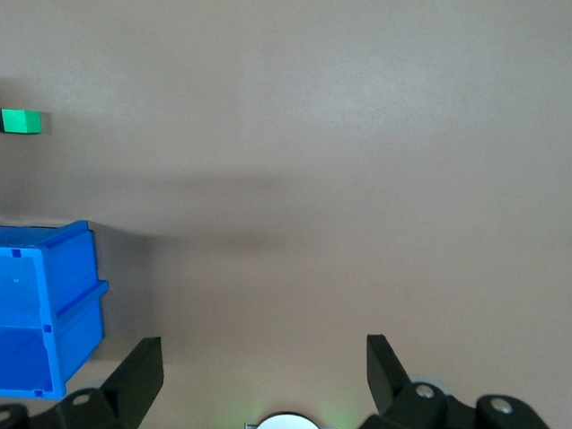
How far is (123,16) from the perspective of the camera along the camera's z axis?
0.54 meters

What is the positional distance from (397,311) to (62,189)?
636mm

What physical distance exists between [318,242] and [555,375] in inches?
19.80

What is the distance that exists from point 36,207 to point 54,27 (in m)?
0.31

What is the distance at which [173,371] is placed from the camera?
69.1 centimetres

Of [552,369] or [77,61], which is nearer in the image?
[77,61]

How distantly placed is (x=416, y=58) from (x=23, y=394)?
2.607 feet

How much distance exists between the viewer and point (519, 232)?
0.57 m

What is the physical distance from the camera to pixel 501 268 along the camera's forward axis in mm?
586

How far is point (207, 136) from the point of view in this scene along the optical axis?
0.57 metres

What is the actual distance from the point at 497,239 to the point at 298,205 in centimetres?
33.8

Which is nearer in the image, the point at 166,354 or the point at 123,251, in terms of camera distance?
the point at 123,251

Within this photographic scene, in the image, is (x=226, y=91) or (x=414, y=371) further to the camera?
(x=414, y=371)

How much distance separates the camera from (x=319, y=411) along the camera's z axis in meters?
0.69

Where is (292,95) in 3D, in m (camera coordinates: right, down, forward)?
(0.010, -0.186, 0.545)

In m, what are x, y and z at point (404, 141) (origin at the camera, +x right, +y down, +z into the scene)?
(0.188, -0.116, 0.548)

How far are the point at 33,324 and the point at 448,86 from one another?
865mm

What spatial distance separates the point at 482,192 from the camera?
0.56 meters

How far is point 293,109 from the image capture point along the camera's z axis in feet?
1.80

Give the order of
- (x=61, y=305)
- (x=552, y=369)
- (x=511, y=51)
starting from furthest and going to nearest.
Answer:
(x=552, y=369) > (x=61, y=305) > (x=511, y=51)

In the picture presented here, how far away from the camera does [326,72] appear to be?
1.747ft

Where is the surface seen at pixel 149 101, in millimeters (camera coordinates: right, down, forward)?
(-222, -183, 565)

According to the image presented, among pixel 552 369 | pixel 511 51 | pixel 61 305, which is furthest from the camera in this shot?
pixel 552 369
